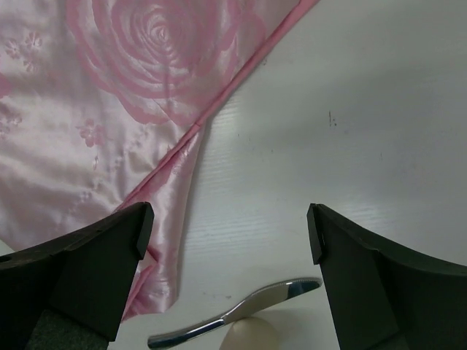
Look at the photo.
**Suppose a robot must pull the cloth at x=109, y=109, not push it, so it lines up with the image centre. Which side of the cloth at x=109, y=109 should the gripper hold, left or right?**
Right

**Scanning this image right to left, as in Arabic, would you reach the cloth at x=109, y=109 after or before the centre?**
After

